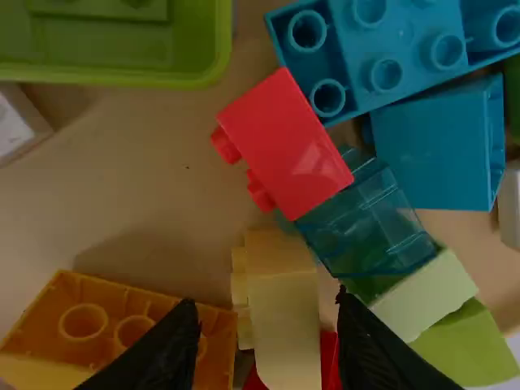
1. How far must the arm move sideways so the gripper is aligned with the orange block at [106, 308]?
left 5.6 centimetres
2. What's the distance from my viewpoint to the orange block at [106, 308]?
approximately 10.9 centimetres
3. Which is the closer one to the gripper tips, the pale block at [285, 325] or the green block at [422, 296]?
the pale block
